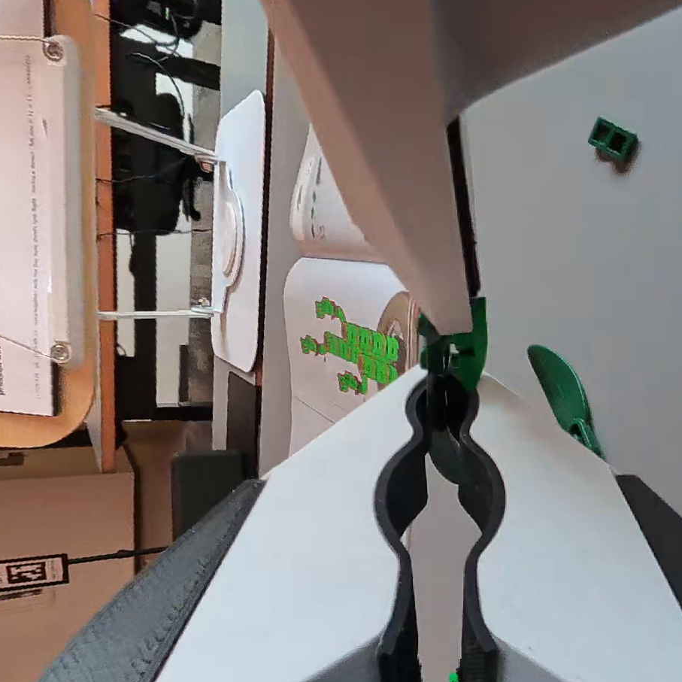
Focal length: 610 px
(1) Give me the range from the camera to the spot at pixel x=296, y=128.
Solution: about 45.6 cm
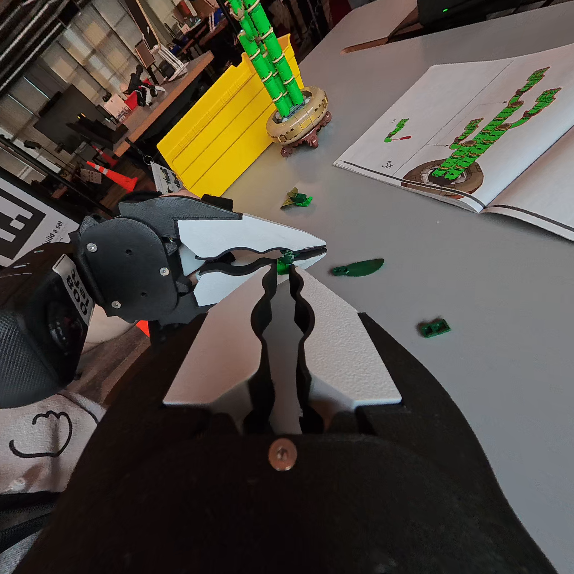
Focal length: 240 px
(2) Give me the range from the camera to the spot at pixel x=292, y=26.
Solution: about 326.4 cm
